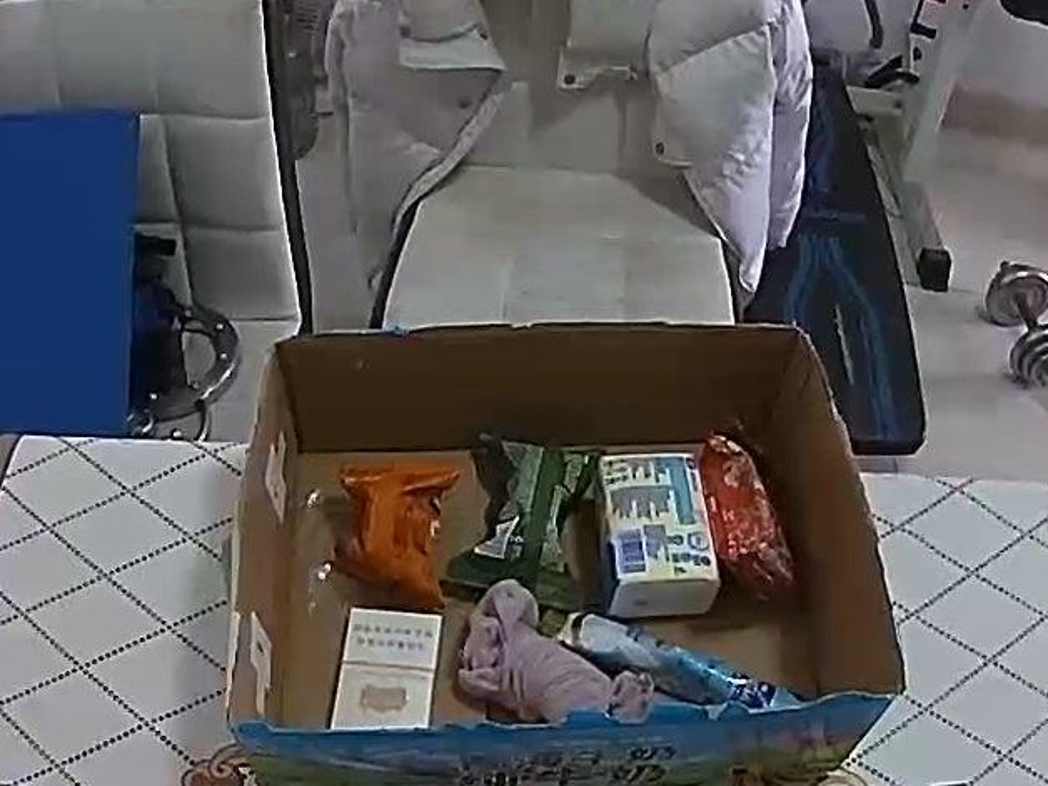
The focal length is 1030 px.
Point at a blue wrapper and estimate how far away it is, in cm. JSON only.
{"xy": [661, 666], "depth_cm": 58.7}
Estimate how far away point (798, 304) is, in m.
1.633
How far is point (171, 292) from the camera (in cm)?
119.3
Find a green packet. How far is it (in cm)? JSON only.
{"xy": [519, 513], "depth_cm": 62.6}
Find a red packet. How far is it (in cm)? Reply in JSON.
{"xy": [748, 516], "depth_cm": 60.8}
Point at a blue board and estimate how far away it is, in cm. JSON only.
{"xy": [2, 271], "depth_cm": 98.2}
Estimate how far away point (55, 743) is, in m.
0.589
